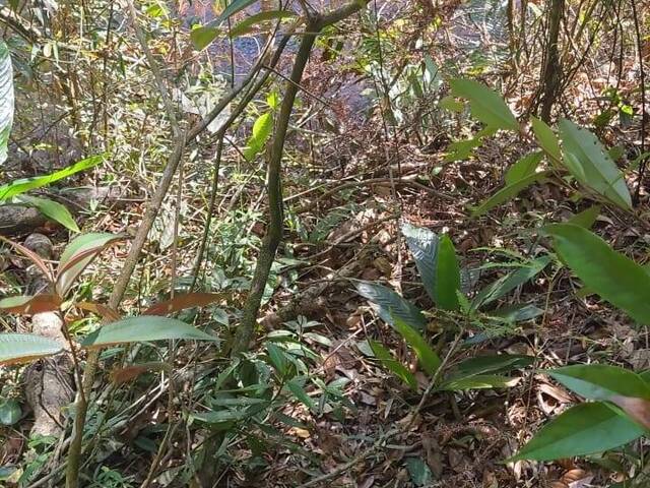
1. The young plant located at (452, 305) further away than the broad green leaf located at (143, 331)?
yep
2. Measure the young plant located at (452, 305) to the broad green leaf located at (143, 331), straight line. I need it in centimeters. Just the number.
107.1
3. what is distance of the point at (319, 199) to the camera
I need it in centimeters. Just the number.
292.4
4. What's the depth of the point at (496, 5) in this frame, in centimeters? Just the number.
293.0
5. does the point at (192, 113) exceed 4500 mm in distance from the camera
nope
